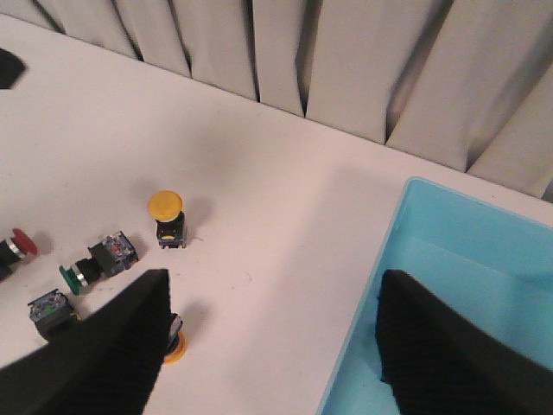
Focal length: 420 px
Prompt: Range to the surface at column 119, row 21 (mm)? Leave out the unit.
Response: 643

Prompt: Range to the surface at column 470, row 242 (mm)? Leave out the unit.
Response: 495

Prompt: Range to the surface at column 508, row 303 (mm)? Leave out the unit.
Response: 490

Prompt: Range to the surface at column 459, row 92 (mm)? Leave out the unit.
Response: 482

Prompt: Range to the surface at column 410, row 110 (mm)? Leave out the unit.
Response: 537

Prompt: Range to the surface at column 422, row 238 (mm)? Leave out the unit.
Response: 528

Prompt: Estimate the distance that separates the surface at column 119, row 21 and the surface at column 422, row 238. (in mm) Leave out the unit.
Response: 538

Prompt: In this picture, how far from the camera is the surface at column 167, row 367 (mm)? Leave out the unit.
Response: 441

